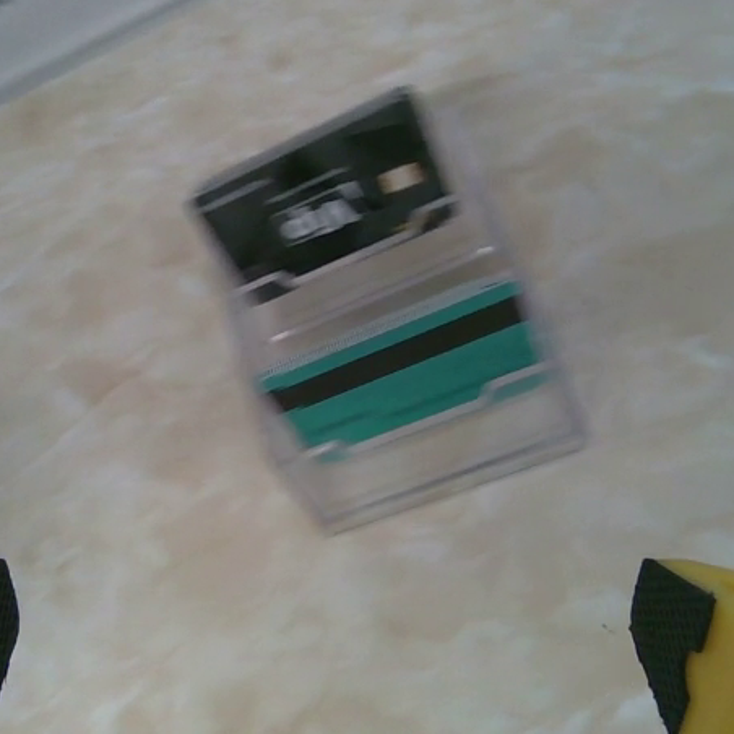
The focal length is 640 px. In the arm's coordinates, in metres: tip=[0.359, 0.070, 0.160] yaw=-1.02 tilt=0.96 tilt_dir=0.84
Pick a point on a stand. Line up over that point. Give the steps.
Stand: at (395, 345)
Spot straight below the gripper: (485, 629)
Error right in the picture ~ -0.013 m
Error up in the picture ~ 0.086 m
Picture right, in the arm's axes = (cos(yaw), sin(yaw)) = (cos(-1.02), sin(-1.02)) = (0.523, -0.852)
Picture up, in the arm's axes = (-sin(yaw), cos(yaw)) = (0.852, 0.523)
Move = error right * picture right + error up * picture up = -0.013 * (0.523, -0.852) + 0.086 * (0.852, 0.523) = (0.066, 0.056) m
Target = tip + move = (0.359, 0.070) + (0.066, 0.056) = (0.425, 0.126) m
Length of the move = sqrt(0.066**2 + 0.056**2) = 0.087 m
Already lined up (within 0.02 m)? 0.087 >= 0.02, so no
